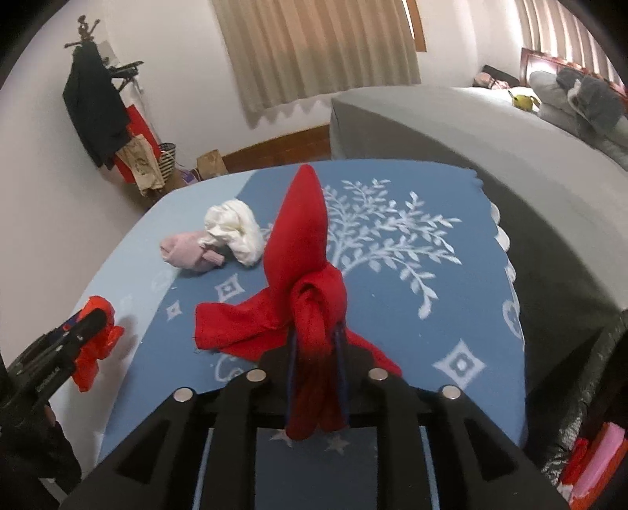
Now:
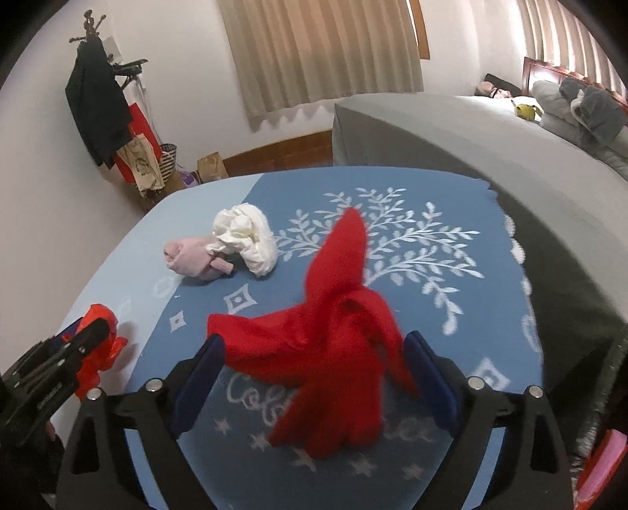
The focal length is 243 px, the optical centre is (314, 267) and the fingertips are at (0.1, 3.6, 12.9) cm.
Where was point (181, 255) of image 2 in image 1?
[176, 249]
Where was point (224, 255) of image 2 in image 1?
[215, 247]
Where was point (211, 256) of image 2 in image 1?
[203, 249]
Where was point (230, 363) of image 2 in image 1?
[217, 346]
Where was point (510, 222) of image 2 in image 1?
[496, 210]
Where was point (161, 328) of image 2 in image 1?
[158, 318]
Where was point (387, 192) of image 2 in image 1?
[372, 183]
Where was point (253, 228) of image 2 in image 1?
[240, 222]
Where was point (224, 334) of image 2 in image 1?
[210, 320]
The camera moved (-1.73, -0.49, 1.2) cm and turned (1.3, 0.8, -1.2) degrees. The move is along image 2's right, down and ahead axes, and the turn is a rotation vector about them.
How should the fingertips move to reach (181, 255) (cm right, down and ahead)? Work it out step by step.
In image 1: (176, 249)
Lens distortion: too large to triangulate
Depth ≈ 18.2 cm
Right of the camera ≈ -11.2 cm
Down from the camera ≈ -1.0 cm
From the fingertips = (right, down, depth) - fingertips = (-11.2, -1.0, 18.2) - (0.1, 3.6, 12.9) = (-11.3, -4.6, 5.3) cm
Would the fingertips close on that exact spot? no
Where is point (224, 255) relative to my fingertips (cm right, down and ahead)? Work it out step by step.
In image 1: (215, 247)
Lens distortion: too large to triangulate
Depth ≈ 20.2 cm
Right of the camera ≈ -7.9 cm
Down from the camera ≈ -1.1 cm
From the fingertips = (right, down, depth) - fingertips = (-7.9, -1.1, 20.2) - (0.1, 3.6, 12.9) = (-8.0, -4.7, 7.3) cm
Would the fingertips close on that exact spot? no
